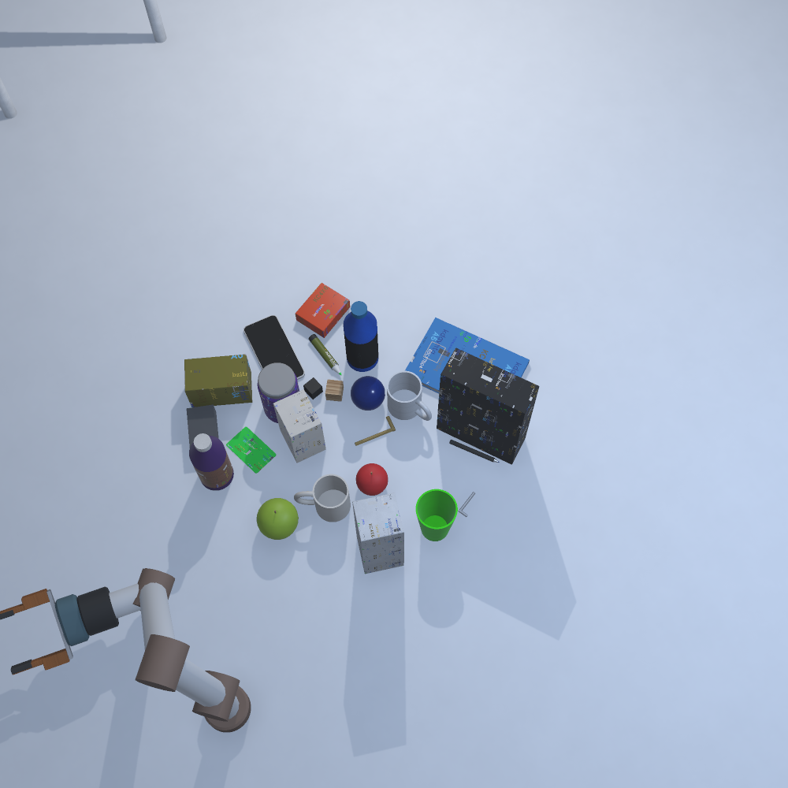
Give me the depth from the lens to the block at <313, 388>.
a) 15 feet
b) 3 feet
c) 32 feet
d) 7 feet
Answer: d
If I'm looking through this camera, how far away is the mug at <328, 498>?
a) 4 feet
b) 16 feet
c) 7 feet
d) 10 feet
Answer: c
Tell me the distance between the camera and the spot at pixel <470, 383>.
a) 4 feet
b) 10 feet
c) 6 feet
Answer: c
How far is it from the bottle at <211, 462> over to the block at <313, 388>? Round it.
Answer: 1 foot
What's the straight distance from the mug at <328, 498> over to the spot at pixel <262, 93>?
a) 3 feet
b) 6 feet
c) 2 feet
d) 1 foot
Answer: a
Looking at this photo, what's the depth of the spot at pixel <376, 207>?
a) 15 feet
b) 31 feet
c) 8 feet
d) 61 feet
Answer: c
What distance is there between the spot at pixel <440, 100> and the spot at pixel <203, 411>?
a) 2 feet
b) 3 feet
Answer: b
